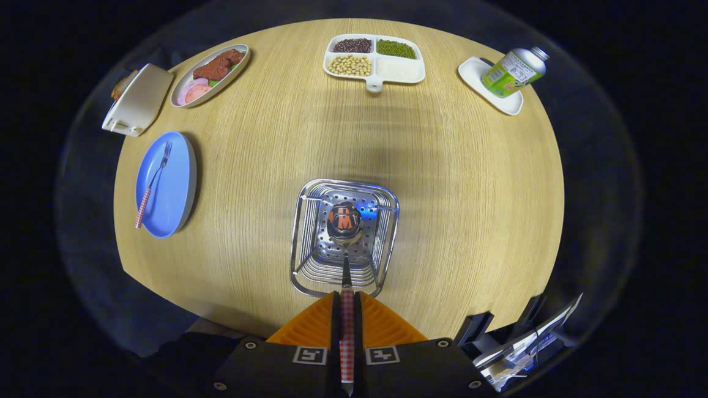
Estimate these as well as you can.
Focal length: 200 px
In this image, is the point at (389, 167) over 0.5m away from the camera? no
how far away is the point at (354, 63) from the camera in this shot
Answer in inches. 9in
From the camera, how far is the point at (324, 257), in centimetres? 22cm
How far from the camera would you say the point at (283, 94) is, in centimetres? 25cm
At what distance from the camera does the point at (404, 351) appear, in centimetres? 6cm
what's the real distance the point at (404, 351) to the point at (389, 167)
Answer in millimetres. 213mm
